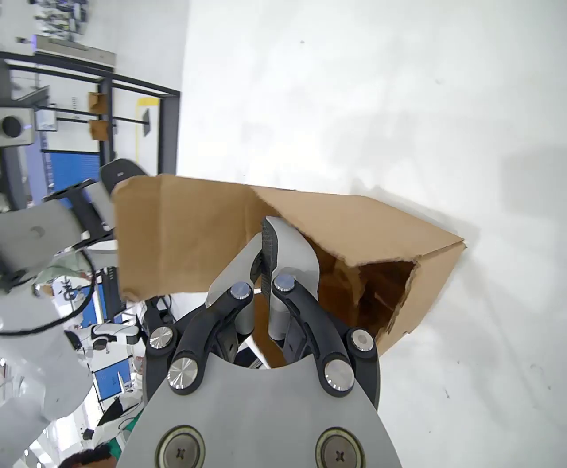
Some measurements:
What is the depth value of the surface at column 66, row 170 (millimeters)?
around 3390 millimeters
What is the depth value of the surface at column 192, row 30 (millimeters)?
around 346 millimeters
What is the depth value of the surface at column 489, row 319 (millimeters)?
around 132 millimeters
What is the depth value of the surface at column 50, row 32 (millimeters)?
around 3124 millimeters
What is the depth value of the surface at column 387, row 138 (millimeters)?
around 165 millimeters
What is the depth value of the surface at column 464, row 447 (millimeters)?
around 146 millimeters
